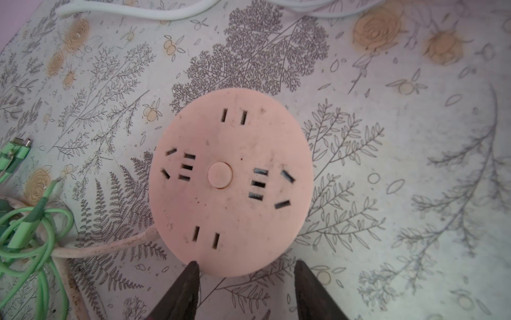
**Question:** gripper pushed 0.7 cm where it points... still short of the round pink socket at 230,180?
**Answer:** Yes

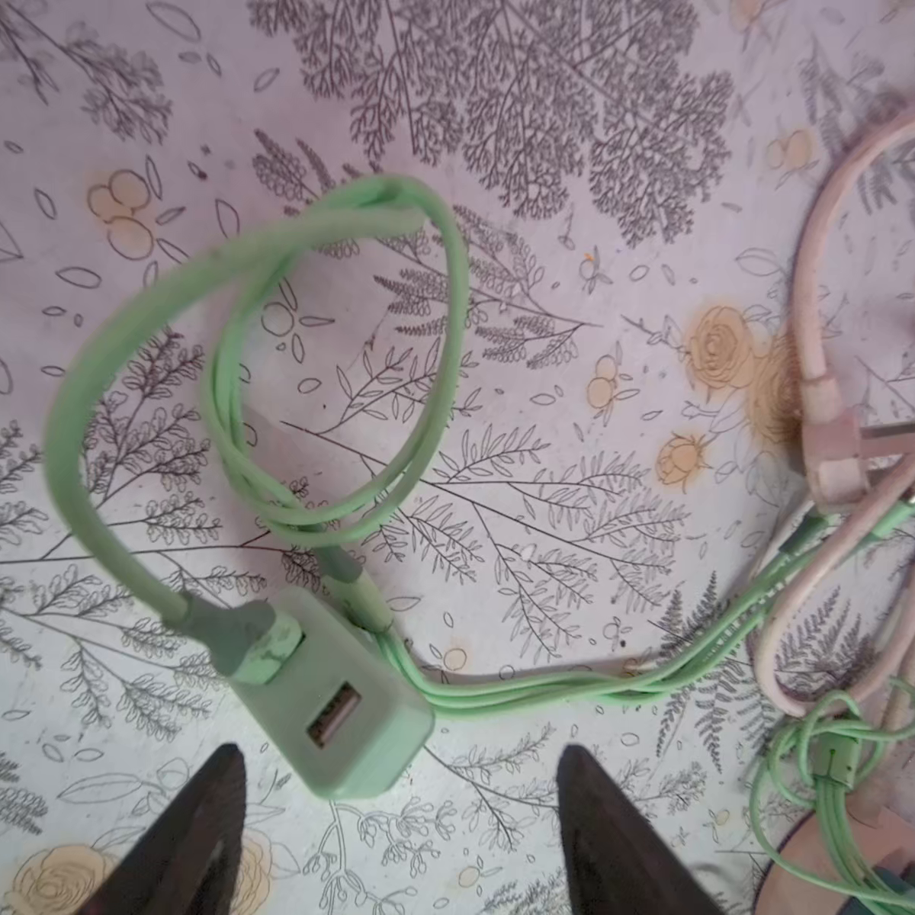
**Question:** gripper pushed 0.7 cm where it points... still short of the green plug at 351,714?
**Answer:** Yes

